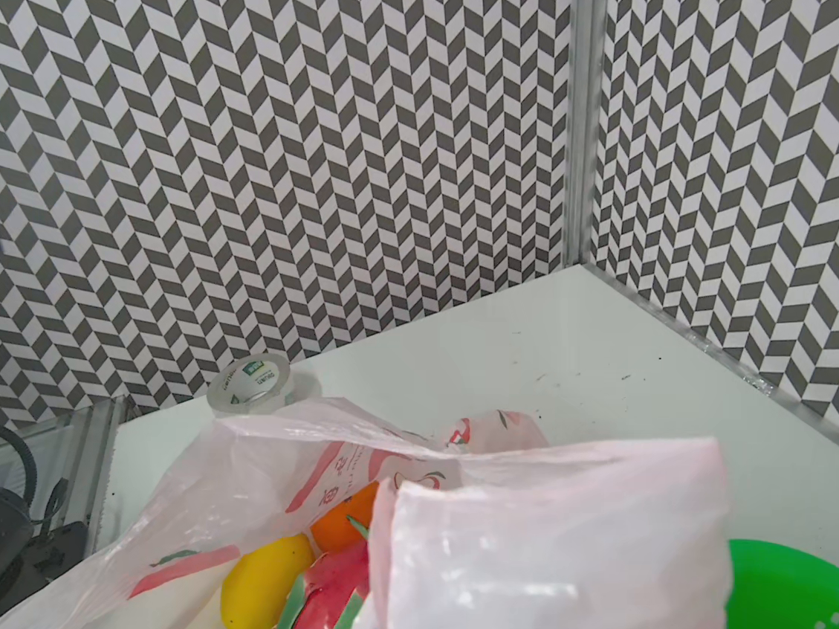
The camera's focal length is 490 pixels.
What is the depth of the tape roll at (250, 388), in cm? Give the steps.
Actual size ≈ 10.6 cm
Edge pixels: (206, 396), (292, 377)
Size in pixels = √((292 − 206)² + (396 − 377)²) = 88 px
Distance = focal length × actual size / size in pixels = 490 × 10.6 / 88 = 59.0 cm
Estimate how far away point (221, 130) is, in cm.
58.1
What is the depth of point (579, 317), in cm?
68.3
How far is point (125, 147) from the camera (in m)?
0.561
